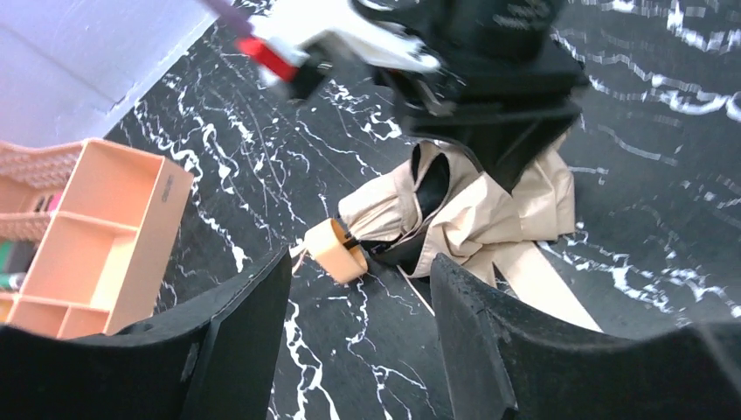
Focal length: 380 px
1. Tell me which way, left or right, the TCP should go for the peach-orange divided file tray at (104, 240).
Left.
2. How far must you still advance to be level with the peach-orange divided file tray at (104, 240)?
15.0 cm.
